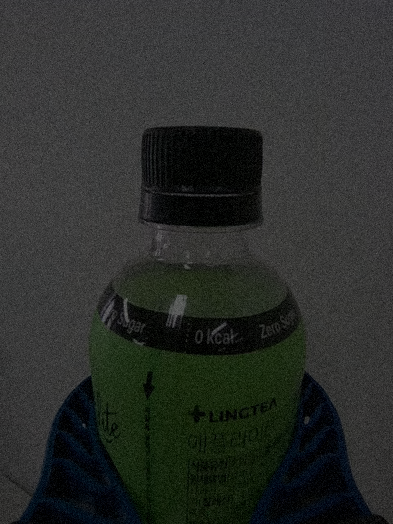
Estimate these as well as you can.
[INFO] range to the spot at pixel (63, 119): 0.27 m
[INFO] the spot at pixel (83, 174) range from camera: 0.28 m
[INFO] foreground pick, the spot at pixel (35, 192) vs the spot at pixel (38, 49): the spot at pixel (38, 49)
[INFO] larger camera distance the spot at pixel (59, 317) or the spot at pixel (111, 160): the spot at pixel (59, 317)
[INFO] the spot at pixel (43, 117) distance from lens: 0.28 m
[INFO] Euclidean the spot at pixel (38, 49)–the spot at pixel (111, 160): 0.11 m
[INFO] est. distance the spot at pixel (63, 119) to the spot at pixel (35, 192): 0.08 m
